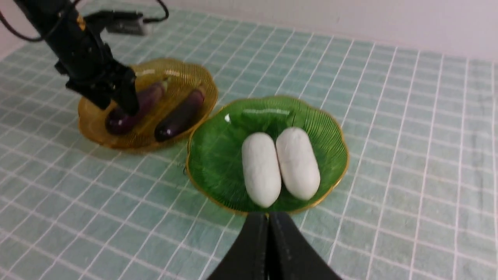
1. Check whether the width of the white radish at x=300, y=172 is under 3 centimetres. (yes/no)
no
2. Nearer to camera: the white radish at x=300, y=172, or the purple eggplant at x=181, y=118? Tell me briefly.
The white radish is closer to the camera.
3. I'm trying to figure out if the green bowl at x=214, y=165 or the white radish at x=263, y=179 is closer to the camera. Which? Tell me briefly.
the white radish
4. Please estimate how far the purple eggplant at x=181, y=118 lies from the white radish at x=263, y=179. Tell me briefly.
About 20.3 centimetres, straight-line.
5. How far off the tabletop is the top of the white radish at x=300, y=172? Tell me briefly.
It reaches 5.4 centimetres.
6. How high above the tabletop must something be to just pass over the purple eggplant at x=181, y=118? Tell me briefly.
Its top is 4.5 centimetres up.
